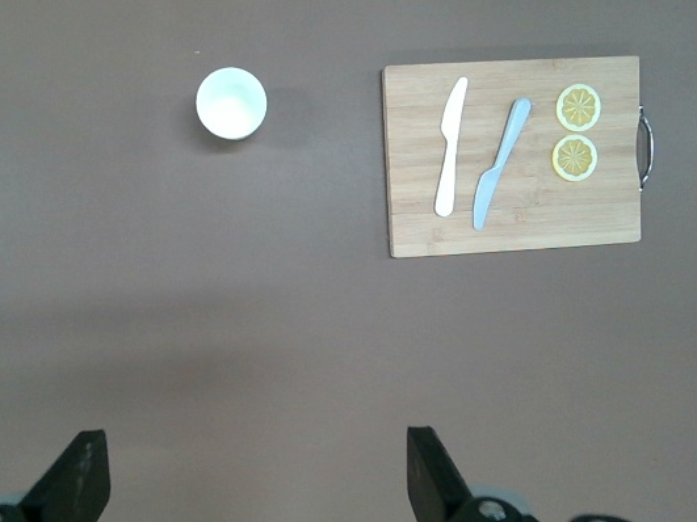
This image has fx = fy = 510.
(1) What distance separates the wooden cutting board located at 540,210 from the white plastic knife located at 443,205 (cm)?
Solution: 13 cm
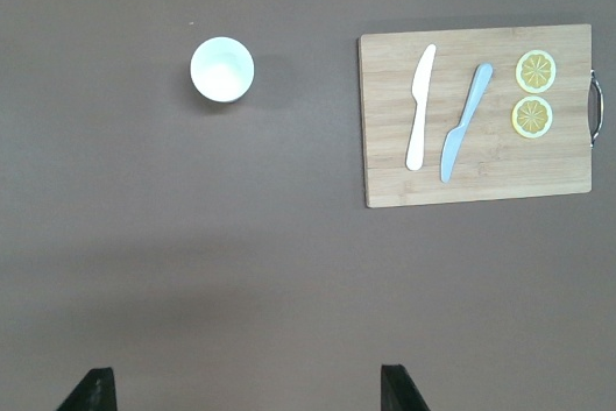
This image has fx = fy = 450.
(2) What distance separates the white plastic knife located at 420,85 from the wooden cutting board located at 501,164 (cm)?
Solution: 16 cm
